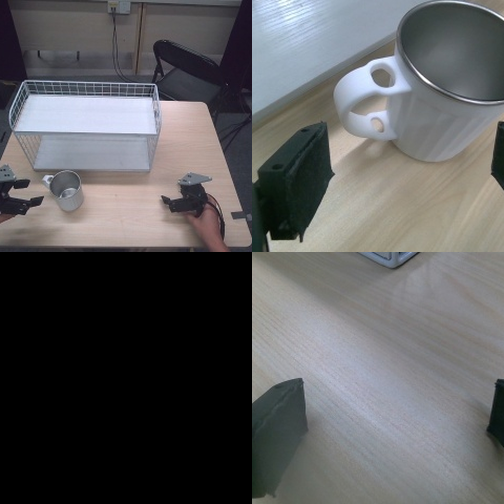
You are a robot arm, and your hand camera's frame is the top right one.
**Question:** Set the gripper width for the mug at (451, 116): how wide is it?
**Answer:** Maybe 7.6 cm.

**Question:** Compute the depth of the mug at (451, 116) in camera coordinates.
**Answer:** About 13.5 cm.

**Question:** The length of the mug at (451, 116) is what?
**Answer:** It's 12.1 cm long.

